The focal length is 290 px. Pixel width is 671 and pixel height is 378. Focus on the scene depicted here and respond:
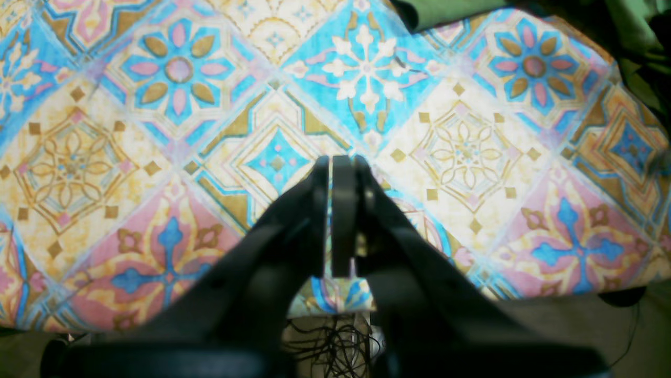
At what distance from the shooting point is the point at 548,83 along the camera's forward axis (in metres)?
0.21

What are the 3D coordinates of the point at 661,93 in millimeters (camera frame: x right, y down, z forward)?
(242, -74, 210)

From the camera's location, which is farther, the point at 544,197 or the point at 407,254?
the point at 544,197

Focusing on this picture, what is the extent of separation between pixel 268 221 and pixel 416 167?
0.13m

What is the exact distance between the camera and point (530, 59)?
209 mm

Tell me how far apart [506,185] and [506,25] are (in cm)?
12.5

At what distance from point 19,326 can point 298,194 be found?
0.19 meters

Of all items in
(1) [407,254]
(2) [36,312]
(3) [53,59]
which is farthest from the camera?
(3) [53,59]

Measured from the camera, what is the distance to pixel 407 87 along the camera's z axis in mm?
198

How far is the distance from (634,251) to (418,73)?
0.608 ft

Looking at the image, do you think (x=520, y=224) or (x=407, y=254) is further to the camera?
(x=520, y=224)

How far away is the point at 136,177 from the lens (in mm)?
173

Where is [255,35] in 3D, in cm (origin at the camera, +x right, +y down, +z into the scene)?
(-5.9, -10.8, 19.7)

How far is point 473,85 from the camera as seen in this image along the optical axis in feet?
0.66

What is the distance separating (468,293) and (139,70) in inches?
8.95

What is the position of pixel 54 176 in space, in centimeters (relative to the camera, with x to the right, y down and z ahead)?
(-17.3, -0.9, 16.9)

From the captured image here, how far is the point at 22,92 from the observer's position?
0.584 feet

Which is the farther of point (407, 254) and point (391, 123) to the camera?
point (391, 123)

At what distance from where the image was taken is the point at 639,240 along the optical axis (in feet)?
0.61

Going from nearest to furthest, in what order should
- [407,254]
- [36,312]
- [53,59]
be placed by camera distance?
[407,254] → [36,312] → [53,59]

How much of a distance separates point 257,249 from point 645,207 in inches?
10.15

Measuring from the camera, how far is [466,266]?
0.571 feet

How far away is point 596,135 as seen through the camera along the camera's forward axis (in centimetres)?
19.9
